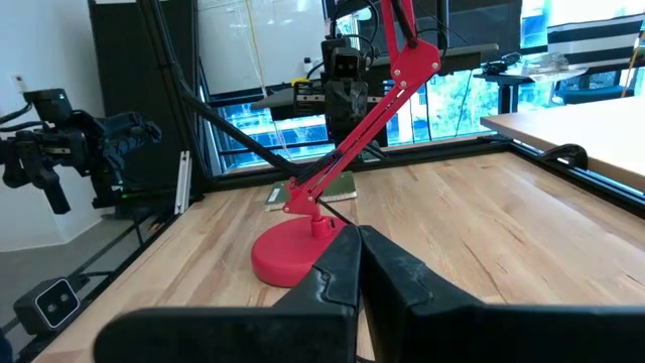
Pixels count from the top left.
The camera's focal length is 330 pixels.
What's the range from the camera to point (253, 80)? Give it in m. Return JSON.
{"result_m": 3.241}
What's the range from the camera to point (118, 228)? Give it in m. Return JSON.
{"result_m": 2.845}
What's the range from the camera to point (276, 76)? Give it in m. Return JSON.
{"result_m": 3.190}
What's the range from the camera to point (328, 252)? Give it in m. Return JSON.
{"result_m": 0.082}
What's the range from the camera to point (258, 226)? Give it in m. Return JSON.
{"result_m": 0.577}
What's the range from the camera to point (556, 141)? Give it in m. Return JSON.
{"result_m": 0.720}
